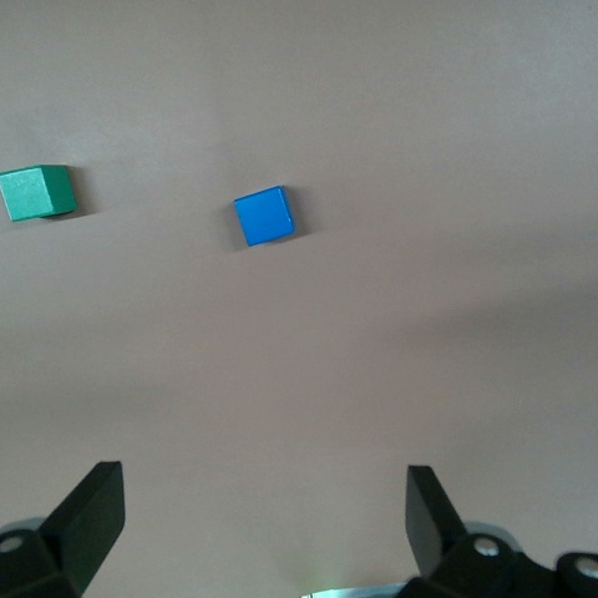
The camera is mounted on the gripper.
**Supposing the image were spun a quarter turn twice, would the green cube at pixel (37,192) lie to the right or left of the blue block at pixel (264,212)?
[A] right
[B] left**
A

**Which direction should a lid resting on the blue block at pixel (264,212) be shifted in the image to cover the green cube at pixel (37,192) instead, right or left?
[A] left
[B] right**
A

